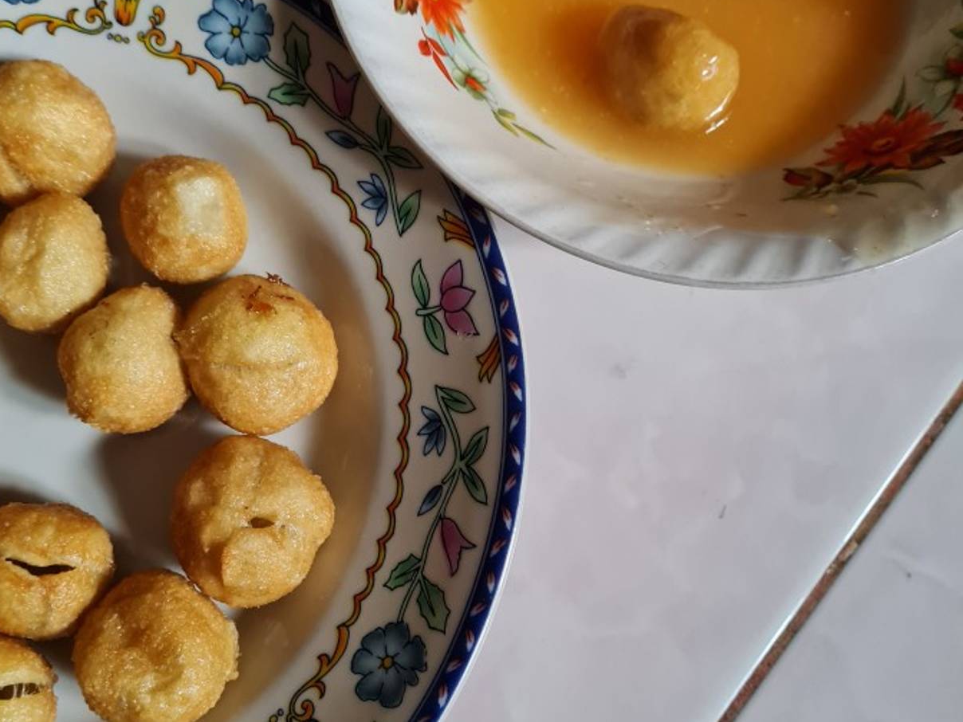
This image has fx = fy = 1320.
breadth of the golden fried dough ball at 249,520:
3.4 centimeters
